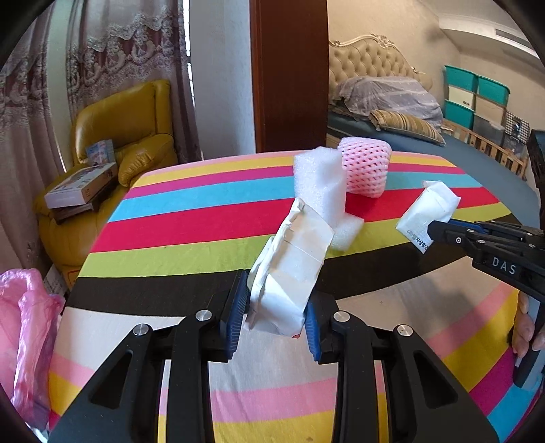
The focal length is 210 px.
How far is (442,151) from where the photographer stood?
962 millimetres

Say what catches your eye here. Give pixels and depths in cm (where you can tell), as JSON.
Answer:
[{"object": "striped worktop", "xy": [203, 218], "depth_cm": 24.9}, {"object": "pink plastic bag", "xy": [27, 334]}, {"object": "crumpled white paper packet", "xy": [290, 269], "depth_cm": 9.9}]

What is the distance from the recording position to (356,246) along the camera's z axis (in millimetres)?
201

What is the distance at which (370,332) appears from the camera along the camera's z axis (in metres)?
0.07

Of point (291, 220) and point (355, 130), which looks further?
point (355, 130)

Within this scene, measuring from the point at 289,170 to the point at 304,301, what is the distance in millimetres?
279

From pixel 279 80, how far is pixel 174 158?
85.4 centimetres

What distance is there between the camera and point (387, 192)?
0.935 ft

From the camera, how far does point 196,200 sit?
0.28 m

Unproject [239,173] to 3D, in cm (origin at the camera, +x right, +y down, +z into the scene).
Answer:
(-5.7, -8.5, 33.7)

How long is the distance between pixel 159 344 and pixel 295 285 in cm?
6.6

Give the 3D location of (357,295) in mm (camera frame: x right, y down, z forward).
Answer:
(69, 59, 157)

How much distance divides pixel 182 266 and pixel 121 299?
7.5cm

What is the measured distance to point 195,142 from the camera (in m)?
1.49

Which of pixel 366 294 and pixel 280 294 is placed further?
pixel 366 294

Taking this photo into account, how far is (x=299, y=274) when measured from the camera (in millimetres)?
99

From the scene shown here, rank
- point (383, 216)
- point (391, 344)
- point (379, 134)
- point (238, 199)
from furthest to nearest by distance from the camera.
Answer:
point (379, 134)
point (238, 199)
point (383, 216)
point (391, 344)

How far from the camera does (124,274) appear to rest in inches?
7.03
